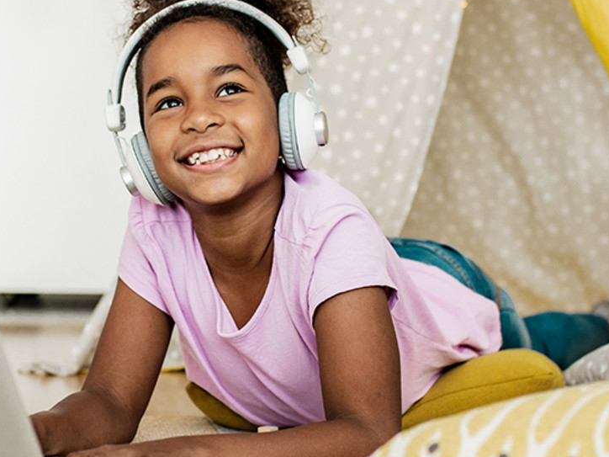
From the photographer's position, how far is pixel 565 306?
210 cm

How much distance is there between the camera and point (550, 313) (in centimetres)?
172

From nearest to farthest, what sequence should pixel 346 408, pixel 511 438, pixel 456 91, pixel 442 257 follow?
pixel 511 438 < pixel 346 408 < pixel 442 257 < pixel 456 91

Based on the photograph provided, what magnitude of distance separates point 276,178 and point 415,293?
0.20m

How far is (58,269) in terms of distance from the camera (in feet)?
8.16

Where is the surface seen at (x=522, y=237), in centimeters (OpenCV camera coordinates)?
(42, 2, 216)

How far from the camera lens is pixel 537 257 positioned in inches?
84.5

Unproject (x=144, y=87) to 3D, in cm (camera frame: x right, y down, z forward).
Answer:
(-15, -13, 103)

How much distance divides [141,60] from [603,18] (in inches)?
34.9

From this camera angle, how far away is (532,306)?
83.0 inches

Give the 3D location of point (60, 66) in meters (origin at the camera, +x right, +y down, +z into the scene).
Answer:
(-0.55, -0.37, 2.43)

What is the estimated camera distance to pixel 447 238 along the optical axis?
2179 mm

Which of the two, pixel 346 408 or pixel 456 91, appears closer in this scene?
pixel 346 408

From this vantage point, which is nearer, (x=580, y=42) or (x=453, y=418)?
(x=453, y=418)

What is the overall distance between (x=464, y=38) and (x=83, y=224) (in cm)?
95

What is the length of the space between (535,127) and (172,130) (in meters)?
1.26

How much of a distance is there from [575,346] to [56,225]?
1.27 meters

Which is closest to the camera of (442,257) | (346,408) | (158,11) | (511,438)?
(511,438)

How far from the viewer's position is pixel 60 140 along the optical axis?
8.02 feet

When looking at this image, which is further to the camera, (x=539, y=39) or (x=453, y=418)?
(x=539, y=39)

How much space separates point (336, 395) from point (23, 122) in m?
1.74

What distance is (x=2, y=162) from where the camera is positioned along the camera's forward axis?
96.1 inches

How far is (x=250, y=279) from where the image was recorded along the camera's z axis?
3.44 feet
